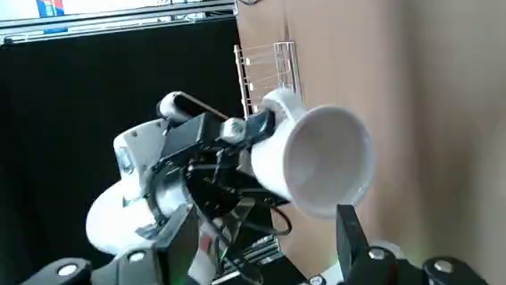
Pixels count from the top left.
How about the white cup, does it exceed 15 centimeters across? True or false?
false

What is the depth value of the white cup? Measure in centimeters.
29.6 centimeters

